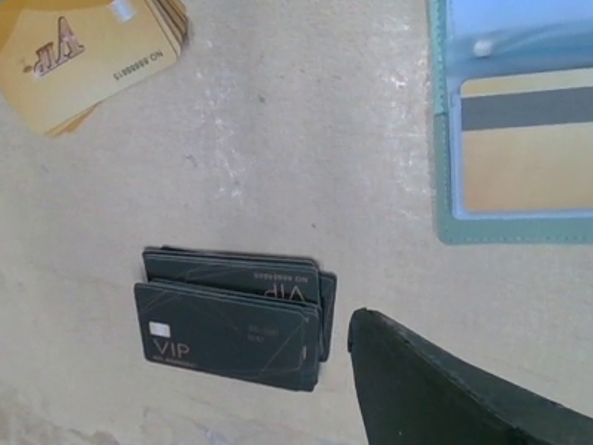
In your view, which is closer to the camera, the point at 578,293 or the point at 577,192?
the point at 577,192

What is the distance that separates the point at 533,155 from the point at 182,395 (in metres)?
0.23

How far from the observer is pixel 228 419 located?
36.9 centimetres

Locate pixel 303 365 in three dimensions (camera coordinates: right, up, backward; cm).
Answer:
(0.2, -7.0, -31.8)

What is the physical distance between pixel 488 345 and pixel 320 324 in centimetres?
7.4

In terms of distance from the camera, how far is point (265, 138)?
0.862 ft

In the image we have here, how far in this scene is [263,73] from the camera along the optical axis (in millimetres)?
247

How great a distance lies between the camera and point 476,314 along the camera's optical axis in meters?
0.29

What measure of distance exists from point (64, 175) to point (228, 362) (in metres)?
0.13

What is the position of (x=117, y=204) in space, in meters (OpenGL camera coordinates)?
(-0.086, 0.008, -0.296)

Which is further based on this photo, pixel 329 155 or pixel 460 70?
pixel 329 155

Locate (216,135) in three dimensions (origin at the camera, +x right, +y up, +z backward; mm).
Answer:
(-34, 37, -266)

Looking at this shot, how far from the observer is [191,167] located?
27.7 centimetres

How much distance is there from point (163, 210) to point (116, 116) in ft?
0.17

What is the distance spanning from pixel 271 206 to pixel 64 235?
11.5cm

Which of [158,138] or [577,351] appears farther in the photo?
[577,351]

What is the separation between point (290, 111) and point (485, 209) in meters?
0.08

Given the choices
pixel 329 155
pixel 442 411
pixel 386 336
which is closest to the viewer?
pixel 442 411

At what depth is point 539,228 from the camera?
0.833 feet

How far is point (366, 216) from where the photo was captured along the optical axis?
274 millimetres

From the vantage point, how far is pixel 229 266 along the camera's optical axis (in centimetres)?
29.9

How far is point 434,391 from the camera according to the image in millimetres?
102

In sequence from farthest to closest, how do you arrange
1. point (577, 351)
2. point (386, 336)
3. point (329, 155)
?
1. point (577, 351)
2. point (329, 155)
3. point (386, 336)
